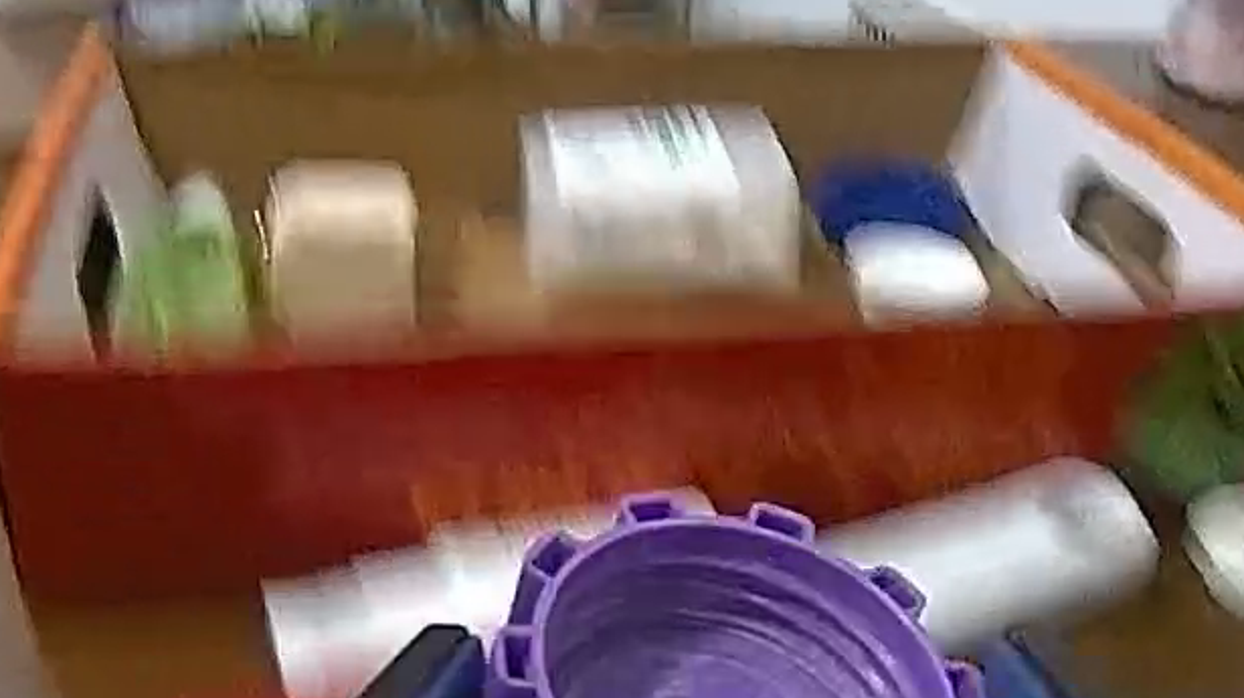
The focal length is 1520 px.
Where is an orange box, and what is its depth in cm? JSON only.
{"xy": [551, 429], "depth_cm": 30.8}
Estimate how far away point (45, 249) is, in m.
0.32
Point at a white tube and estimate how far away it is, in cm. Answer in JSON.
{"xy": [1008, 557], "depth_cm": 32.1}
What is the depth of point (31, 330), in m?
0.29
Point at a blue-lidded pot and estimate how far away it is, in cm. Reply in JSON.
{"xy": [889, 197], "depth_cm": 51.9}
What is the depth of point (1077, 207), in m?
0.49
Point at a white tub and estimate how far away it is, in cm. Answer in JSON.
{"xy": [662, 201], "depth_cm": 45.6}
